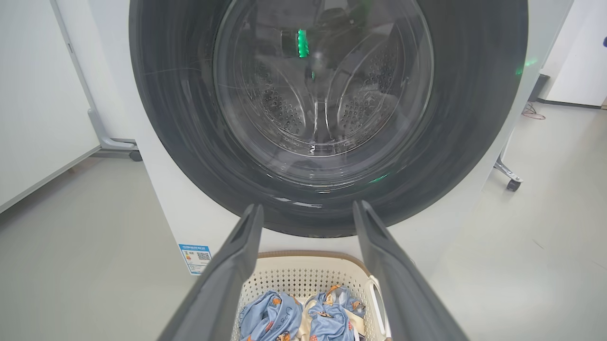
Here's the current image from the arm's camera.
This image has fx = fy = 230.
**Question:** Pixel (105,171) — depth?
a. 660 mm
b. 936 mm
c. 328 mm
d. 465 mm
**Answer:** b. 936 mm

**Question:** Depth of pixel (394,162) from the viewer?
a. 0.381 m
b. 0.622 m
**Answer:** a. 0.381 m

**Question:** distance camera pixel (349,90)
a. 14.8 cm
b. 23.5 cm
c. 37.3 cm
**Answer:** c. 37.3 cm

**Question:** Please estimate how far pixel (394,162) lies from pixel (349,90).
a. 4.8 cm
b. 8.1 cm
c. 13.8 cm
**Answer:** c. 13.8 cm

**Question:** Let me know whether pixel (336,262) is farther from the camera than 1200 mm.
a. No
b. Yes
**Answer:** a. No

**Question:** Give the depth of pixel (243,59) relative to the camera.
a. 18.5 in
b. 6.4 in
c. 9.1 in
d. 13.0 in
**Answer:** d. 13.0 in

